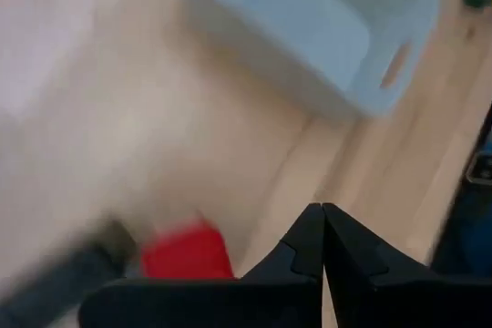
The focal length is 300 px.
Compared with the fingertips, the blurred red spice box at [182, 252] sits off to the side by 7.3 cm to the left.
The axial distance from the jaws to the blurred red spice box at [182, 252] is 4.8 cm.
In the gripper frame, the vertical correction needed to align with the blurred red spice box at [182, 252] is 5.0 cm down.
